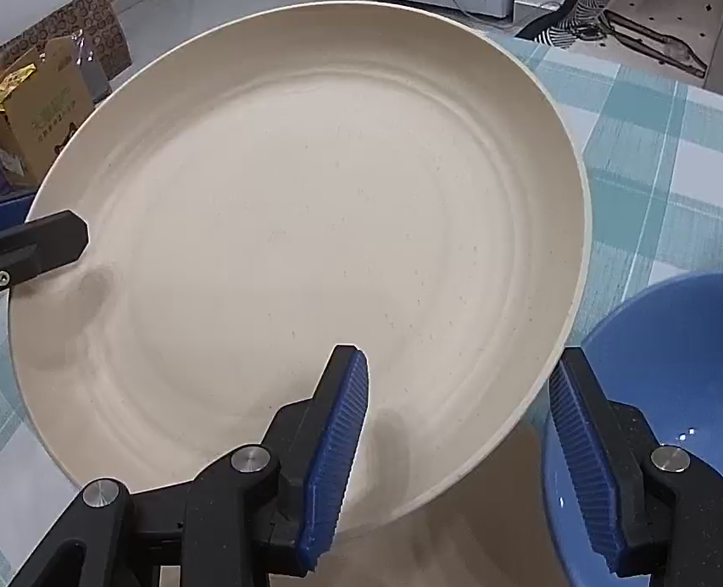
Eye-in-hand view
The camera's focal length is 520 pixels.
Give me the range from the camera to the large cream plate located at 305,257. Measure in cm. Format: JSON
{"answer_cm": 19.1}
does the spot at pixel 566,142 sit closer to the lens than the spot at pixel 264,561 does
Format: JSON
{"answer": false}
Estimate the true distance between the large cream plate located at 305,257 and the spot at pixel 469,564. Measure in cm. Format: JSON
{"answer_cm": 14.5}
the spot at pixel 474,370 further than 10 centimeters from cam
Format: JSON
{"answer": true}
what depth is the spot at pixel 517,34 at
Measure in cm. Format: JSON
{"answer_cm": 141.6}
